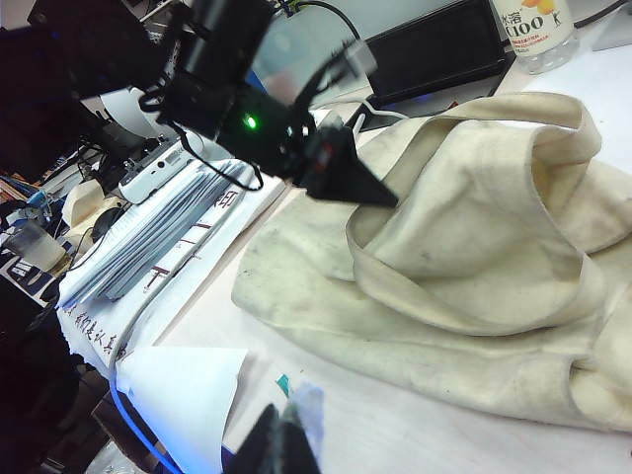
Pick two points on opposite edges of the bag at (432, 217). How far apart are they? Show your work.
True size ≈ 18.6 cm
Edges: (432, 118), (432, 396)
Size in the image = 396 - 118 = 278 px
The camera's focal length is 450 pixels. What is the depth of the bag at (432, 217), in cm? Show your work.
Distance from the camera = focal length × true size / size in the image = 450 × 18.6 / 278 = 30.1 cm
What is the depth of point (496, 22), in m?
0.58
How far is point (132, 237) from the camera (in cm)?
70.4
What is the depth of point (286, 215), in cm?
51.2
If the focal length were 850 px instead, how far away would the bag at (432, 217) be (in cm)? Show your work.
Distance from the camera = focal length × true size / size in the image = 850 × 18.6 / 278 = 56.9 cm
